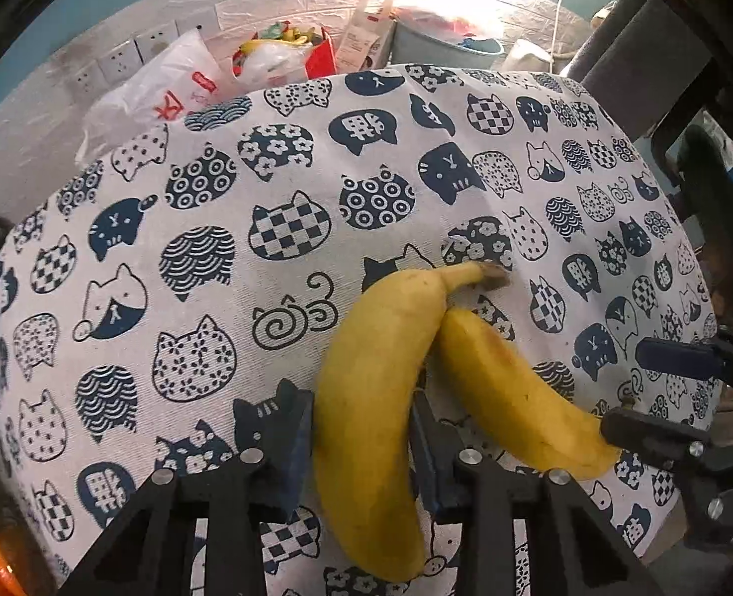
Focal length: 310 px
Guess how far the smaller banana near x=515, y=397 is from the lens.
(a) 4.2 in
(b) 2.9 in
a

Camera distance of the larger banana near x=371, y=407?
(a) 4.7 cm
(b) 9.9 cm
b

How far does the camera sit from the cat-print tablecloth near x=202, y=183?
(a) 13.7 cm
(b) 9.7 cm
a

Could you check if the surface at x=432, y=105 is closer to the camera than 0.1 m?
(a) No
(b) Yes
a

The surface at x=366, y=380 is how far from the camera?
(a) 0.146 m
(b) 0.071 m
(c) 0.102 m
c

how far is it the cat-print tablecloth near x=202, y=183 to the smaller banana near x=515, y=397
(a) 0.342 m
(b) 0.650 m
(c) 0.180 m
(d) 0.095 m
c

